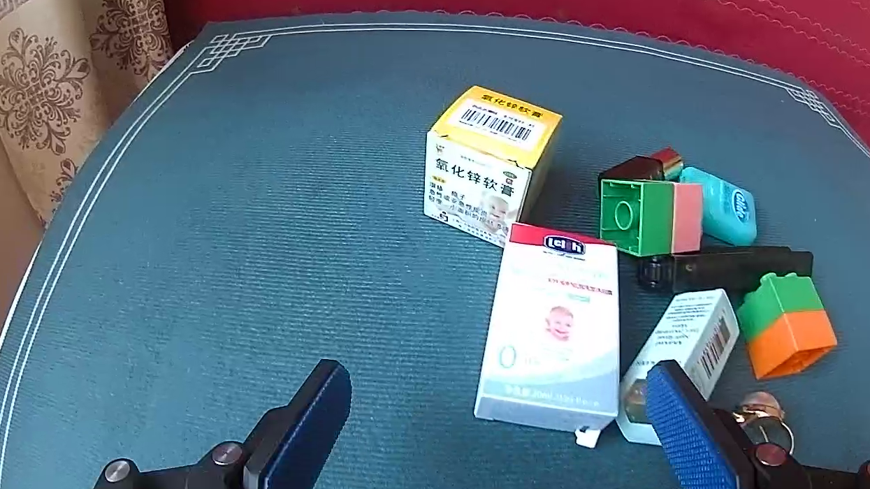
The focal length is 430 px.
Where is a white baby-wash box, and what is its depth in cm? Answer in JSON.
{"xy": [550, 358], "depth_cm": 13.7}
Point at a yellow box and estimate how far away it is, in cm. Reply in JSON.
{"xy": [488, 156], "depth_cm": 16.0}
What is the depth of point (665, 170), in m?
0.220
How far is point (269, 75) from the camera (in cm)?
28.2
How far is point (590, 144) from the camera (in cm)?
26.1
